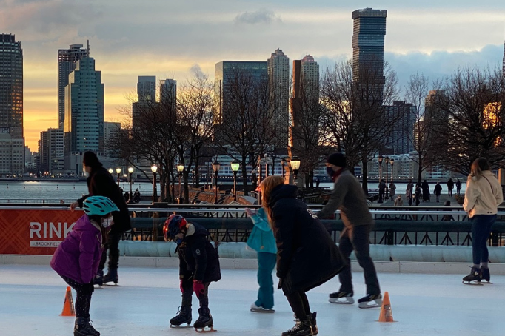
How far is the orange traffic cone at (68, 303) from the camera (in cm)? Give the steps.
Edge pixels: (67, 286), (67, 316)
Actual span ~ 32.9 cm
Span in pixels = 316 - 286 = 30 px
Focal length ~ 810 px
Distance from the camera = focal length * actual span / span in pixels = 810 * 32.9 / 30 = 888.3 cm
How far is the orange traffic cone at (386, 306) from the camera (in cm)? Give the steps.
Edge pixels: (385, 291), (390, 322)
Actual span ~ 33.7 cm
Span in pixels = sqrt((390 - 385)**2 + (322 - 291)**2) = 31 px
Distance from the camera = focal length * actual span / span in pixels = 810 * 33.7 / 31 = 880.5 cm
